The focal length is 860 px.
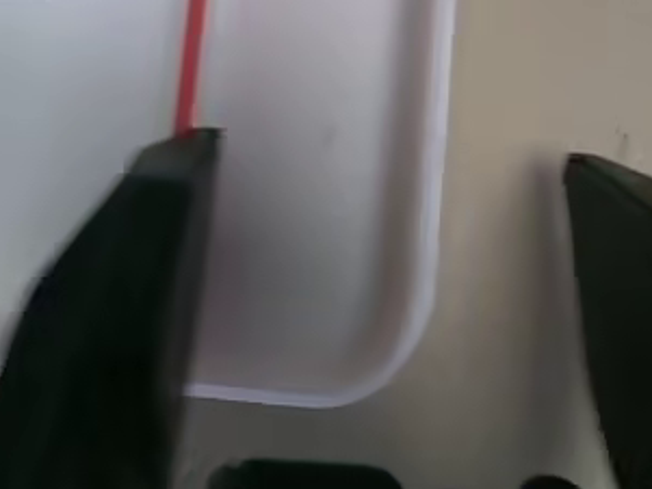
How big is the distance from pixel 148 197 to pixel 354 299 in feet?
0.14

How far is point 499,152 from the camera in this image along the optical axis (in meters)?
0.13

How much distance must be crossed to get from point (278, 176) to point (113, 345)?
0.182 feet

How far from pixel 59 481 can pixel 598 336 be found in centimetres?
6.7

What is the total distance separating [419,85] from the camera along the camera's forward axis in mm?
130

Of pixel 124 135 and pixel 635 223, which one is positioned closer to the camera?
pixel 635 223

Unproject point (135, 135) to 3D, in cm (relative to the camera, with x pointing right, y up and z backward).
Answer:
(-2.9, 1.7, -13.1)

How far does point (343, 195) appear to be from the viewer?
130 mm

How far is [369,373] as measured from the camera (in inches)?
5.03

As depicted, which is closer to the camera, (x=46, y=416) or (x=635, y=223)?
(x=46, y=416)

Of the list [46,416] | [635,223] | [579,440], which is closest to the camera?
[46,416]

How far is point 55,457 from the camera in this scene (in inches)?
2.78

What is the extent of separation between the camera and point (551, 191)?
0.13 meters

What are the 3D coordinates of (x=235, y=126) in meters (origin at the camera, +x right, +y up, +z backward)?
(-0.014, 0.018, -0.131)

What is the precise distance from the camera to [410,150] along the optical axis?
5.11 inches

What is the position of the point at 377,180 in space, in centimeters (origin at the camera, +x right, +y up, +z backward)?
(0.8, 1.0, -13.0)

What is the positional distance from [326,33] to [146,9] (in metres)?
0.03

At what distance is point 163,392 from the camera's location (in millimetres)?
88

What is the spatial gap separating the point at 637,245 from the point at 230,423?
0.209 ft

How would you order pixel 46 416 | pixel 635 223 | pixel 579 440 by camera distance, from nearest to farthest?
pixel 46 416 < pixel 635 223 < pixel 579 440

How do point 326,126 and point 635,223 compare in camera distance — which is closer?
point 635,223

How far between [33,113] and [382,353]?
0.210 feet

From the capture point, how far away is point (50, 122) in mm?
131
